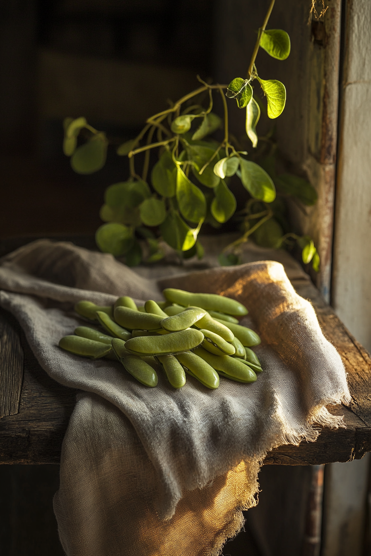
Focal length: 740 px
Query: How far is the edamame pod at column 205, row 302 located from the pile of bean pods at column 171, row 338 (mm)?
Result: roughly 87 mm
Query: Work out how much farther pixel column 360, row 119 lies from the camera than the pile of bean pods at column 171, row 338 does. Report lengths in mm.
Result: It's 120 mm deeper.
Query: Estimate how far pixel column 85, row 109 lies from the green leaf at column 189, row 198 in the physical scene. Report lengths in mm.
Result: About 282 mm apart.
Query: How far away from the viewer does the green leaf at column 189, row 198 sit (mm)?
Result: Approximately 744 mm.
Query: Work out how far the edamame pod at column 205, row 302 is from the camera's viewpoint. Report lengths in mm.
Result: I'd say 692 mm.
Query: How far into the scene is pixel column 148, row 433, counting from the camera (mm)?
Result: About 562 mm from the camera.
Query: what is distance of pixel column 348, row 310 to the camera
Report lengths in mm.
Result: I'd say 796 mm.
